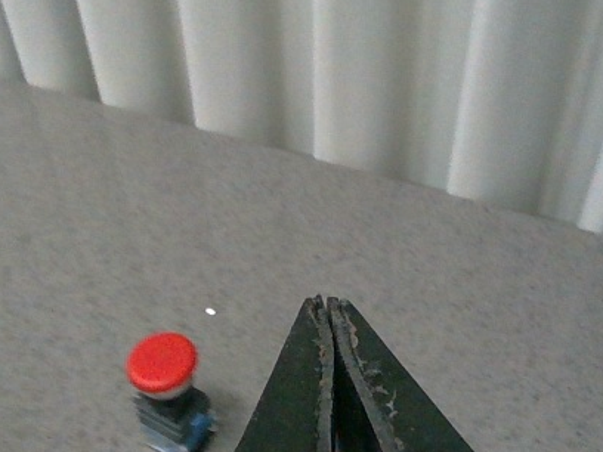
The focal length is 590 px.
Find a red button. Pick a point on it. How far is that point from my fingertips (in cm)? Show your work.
Where the fingertips would meet: pixel (303, 316), depth ≈ 10.0 cm
Red button: pixel (160, 365), depth ≈ 30.6 cm
Forward = object depth - fingertip depth = 30.6 - 10.0 = 20.6 cm
Right of the fingertips ≈ -5.9 cm
Down from the fingertips ≈ 7.2 cm
Straight-line distance = sqrt(forward^2 + right^2 + down^2) = sqrt(20.6^2 + (-5.9)^2 + 7.2^2) = 22.6 cm
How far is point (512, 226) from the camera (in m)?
0.51
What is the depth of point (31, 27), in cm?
72.3
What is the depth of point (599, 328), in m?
0.41
